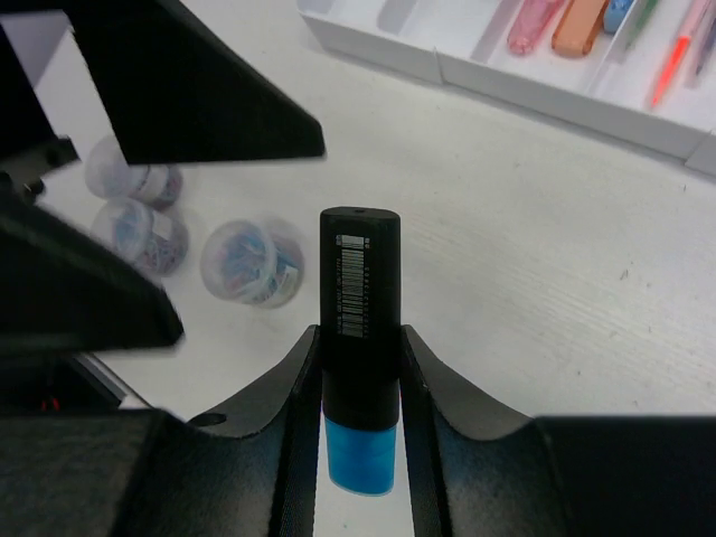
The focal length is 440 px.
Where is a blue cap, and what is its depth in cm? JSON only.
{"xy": [361, 455], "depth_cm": 14.6}
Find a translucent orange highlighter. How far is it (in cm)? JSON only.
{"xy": [662, 86], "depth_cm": 27.8}
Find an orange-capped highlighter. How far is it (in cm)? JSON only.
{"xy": [583, 19], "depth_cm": 29.4}
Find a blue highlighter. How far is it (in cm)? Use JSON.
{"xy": [359, 349], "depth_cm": 13.4}
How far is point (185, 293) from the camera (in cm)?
38.6
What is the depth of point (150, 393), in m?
0.379
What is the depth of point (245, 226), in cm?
31.8
